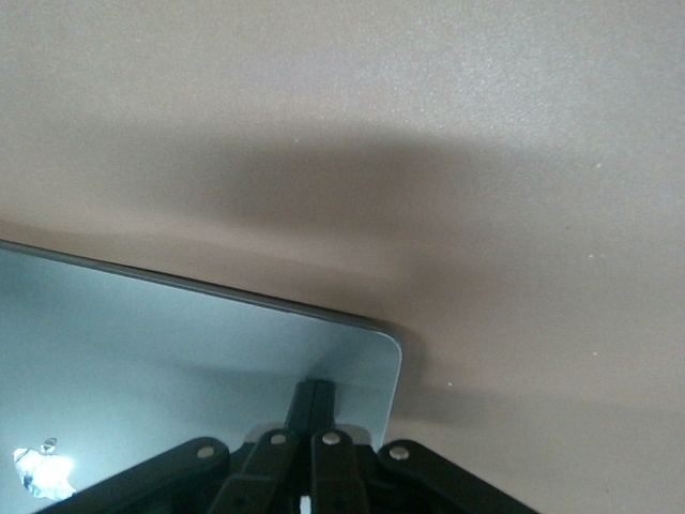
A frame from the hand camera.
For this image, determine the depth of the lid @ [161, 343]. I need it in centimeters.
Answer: 16.6 cm.
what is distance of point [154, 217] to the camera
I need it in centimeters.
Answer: 16.2 cm.
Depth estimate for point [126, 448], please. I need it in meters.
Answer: 0.185 m.
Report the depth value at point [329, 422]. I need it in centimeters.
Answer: 13.2 cm.
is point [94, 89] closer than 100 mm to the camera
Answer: No.
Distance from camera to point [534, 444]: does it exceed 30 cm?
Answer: No.
